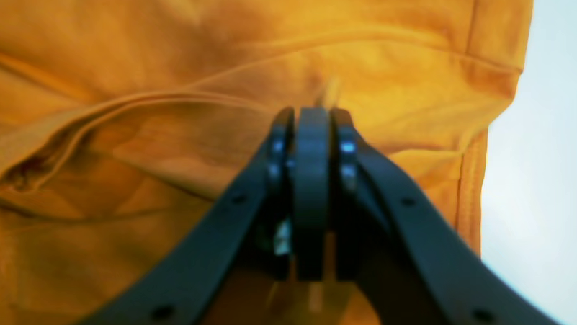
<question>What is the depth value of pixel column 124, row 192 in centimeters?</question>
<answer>16.0</answer>
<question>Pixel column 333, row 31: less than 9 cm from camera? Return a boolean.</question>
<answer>False</answer>
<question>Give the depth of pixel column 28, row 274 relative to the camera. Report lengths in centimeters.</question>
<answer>16.2</answer>
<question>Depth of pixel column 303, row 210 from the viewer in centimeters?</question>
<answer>8.9</answer>
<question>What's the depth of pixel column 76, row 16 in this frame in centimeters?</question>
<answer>15.6</answer>
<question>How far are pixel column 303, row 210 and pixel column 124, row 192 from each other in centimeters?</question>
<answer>9.7</answer>
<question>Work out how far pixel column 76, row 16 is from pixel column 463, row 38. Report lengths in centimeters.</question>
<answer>14.4</answer>
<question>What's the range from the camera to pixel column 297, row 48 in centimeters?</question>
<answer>14.6</answer>
